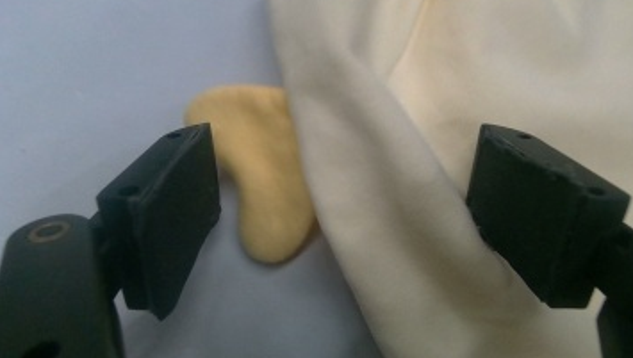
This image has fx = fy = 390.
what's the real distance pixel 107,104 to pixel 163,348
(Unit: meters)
approximately 0.068 meters

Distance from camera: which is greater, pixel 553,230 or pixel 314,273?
pixel 314,273

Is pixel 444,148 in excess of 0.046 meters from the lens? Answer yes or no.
yes

